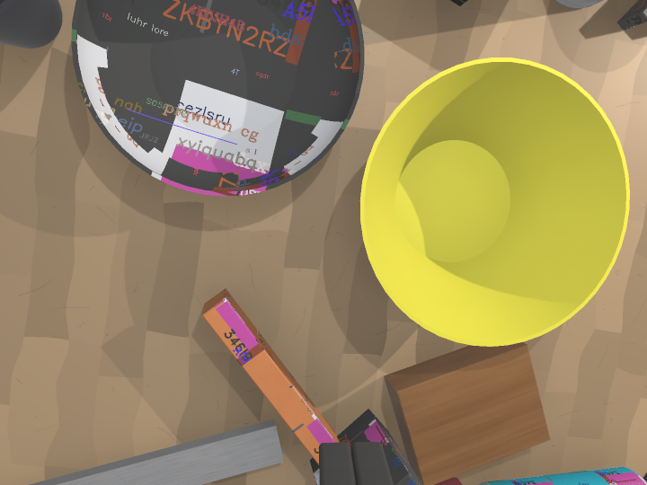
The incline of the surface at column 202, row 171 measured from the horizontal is 45°.
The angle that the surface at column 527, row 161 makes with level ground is 59°.
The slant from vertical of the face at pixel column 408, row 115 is 28°.
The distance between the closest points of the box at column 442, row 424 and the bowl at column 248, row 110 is 16.0 centimetres.
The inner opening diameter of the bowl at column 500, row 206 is 16.6 centimetres.
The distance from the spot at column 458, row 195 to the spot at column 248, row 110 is 15.9 centimetres.
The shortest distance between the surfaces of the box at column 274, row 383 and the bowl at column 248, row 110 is 6.5 centimetres.
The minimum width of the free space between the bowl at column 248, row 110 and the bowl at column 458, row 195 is 2.5 centimetres.
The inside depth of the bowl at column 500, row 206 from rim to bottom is 7.0 centimetres.
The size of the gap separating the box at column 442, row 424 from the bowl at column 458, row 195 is 3.9 centimetres.
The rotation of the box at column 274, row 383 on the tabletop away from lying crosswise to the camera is 55°.
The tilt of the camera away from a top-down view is 11°.
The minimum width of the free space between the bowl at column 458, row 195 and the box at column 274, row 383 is 9.0 centimetres.
